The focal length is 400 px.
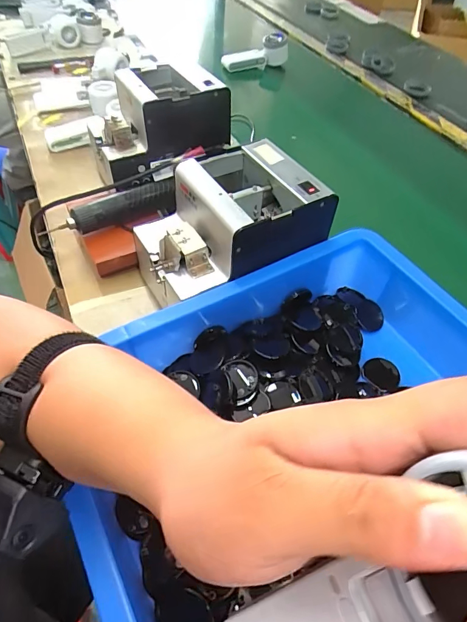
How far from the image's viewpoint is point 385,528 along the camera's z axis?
113 millimetres

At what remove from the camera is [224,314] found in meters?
0.407

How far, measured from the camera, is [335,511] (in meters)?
0.117

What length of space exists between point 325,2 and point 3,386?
1.421 meters

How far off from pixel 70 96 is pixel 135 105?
13.15 inches

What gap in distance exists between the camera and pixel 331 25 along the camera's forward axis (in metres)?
1.191

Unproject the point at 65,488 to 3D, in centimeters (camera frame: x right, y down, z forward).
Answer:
(-9.9, 10.5, 24.4)

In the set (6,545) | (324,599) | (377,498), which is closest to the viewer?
(377,498)

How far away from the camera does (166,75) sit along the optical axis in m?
0.578

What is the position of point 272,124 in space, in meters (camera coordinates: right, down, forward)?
(0.113, -0.540, 1.142)

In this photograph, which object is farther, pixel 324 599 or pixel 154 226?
pixel 154 226

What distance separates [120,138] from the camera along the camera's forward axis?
545 mm

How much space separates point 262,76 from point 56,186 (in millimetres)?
615

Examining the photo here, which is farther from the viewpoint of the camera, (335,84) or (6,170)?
(6,170)

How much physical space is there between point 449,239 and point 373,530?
2.677ft

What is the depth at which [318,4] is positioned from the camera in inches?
47.82

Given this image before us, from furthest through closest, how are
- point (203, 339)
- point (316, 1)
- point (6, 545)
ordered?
point (316, 1)
point (203, 339)
point (6, 545)

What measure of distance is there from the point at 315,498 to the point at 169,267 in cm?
32.2

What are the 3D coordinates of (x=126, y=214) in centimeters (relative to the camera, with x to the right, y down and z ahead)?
(-13.4, -12.1, 50.0)

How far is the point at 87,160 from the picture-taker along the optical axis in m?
0.675

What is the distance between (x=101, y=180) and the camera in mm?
637

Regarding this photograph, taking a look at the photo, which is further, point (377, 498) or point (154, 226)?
point (154, 226)

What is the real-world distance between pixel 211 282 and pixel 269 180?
0.130m
